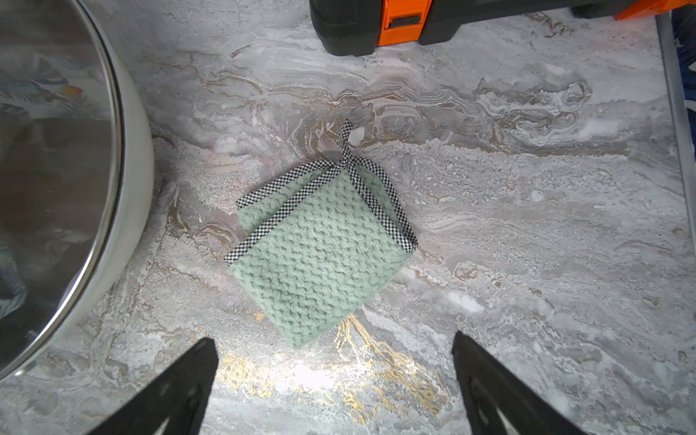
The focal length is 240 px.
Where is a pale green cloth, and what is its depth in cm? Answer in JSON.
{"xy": [320, 259], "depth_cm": 21.8}
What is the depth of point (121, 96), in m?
0.177
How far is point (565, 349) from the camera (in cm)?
21.6
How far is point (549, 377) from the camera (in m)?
0.215
